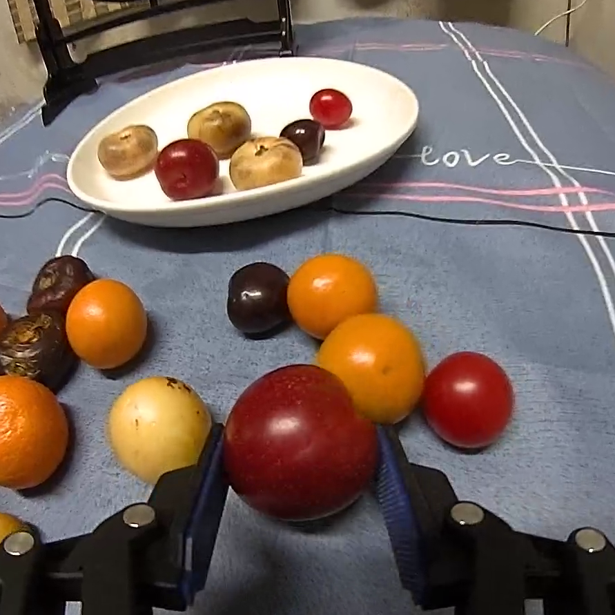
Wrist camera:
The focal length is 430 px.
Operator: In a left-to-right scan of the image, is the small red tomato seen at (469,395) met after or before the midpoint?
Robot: after
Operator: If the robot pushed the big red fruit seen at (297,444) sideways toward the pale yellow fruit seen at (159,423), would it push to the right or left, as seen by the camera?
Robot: left
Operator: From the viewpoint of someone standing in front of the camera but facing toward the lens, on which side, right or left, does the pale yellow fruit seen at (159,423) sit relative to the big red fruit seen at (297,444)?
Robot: right
